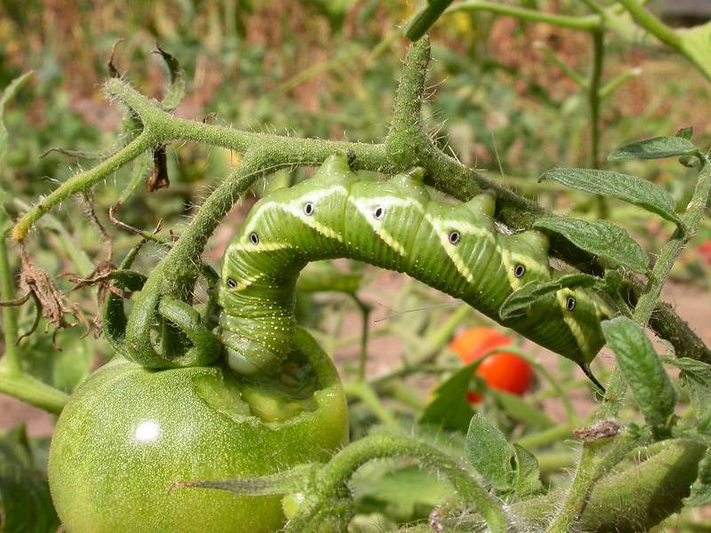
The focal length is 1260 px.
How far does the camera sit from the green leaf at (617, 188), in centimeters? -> It's 20 centimeters away.
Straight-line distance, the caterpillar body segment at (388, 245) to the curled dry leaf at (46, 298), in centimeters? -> ~6 centimeters
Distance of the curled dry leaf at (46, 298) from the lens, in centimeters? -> Looks like 23 centimeters.
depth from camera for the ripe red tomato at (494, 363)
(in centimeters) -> About 44 centimeters from the camera.
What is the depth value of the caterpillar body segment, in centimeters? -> It's about 22 centimeters away.
